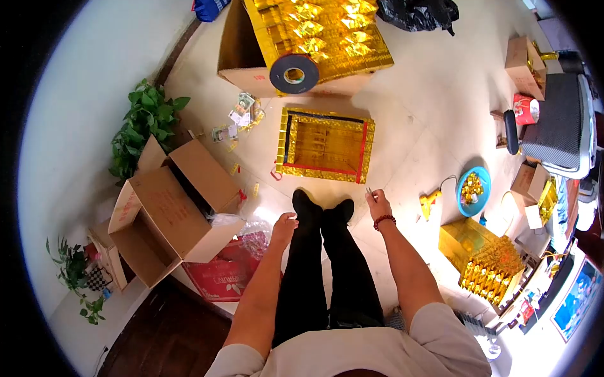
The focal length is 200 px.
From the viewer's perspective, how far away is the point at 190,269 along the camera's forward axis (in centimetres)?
138.1

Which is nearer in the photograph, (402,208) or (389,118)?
(389,118)

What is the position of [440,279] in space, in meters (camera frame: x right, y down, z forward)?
(1.255, 0.838, 1.307)

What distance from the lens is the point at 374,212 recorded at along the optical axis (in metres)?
0.543

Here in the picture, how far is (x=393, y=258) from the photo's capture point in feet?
1.344

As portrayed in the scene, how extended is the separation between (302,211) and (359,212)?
13.36 inches

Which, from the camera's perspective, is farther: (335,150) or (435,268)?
(435,268)

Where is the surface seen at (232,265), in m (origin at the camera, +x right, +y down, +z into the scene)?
(-0.538, 0.579, 1.331)

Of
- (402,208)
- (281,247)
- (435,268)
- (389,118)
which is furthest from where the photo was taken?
(435,268)

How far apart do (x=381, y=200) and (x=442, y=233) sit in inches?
37.05

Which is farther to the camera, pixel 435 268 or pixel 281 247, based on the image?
pixel 435 268

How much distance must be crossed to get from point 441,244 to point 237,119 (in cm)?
155.0

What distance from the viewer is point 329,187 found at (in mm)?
1059

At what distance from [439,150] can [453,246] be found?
2.070 ft

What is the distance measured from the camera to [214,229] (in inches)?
34.43

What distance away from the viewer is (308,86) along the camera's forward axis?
435 mm

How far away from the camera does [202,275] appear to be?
1399mm

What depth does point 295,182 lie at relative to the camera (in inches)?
42.41

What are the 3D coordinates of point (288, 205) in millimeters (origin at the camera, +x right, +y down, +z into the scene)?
(-80, 96, 1115)

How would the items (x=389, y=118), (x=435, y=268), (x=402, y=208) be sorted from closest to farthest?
(x=389, y=118) → (x=402, y=208) → (x=435, y=268)

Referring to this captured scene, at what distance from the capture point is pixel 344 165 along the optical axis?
99.4cm

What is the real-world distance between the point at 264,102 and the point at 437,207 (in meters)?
1.246

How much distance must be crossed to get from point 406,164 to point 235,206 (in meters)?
1.036
